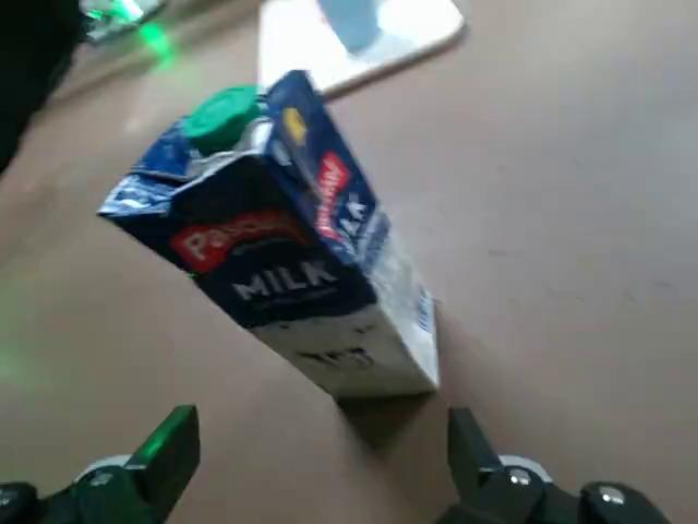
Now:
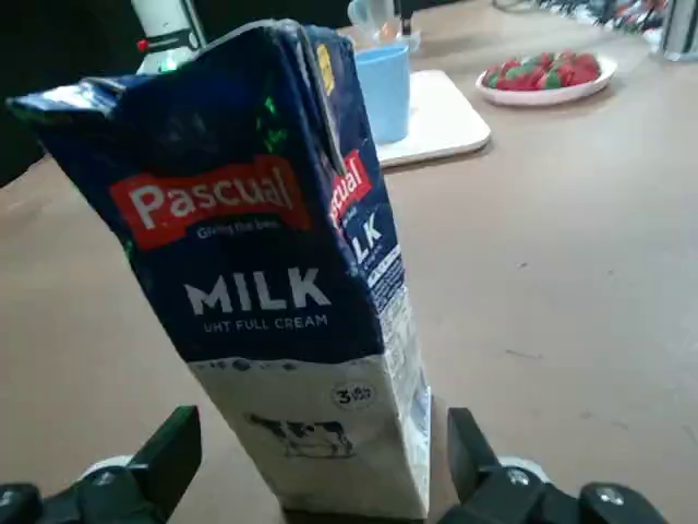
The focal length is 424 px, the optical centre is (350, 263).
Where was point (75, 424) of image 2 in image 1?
[164, 366]
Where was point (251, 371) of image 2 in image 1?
[291, 327]
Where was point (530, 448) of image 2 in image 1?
[508, 327]
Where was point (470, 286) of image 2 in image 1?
[455, 196]
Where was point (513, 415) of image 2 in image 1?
[495, 304]
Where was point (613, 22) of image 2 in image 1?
out of view
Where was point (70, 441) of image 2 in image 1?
[165, 379]
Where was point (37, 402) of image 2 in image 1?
[129, 355]
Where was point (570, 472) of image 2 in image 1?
[538, 340]
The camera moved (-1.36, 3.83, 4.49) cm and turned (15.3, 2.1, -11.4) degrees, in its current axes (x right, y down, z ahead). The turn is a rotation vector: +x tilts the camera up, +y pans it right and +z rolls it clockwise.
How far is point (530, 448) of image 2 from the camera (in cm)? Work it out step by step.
Match in image 1: (508, 327)
Lens distortion: small
Corrected for the turn = (508, 327) rotated by (-15.3, -2.1, 11.4) degrees = (475, 480)
Shift in x = 475 − 530 = -55 px
Pixels from centre = 475 − 350 = 125 px
Depth = (focal length × move right − pixels from centre × move ahead) / shift = (424 × (-1.36) − 125 × 4.49) / (-55) = (-576.64 − 561.25) / (-55) = -1137.89 / (-55) = 20.7 cm
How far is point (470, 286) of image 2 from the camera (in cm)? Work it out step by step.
Match in image 1: (455, 196)
Lens distortion: small
Corrected for the turn = (455, 196) rotated by (-15.3, -2.1, 11.4) degrees = (438, 330)
Shift in y = 330 − 286 = 44 px
Pixels from centre = 330 − 263 = 67 px
Depth = (focal length × move down − pixels from centre × move ahead) / shift = (424 × 3.83 − 67 × 4.49) / 44 = (1623.92 − 300.83) / 44 = 1323.09 / 44 = 30.1 cm
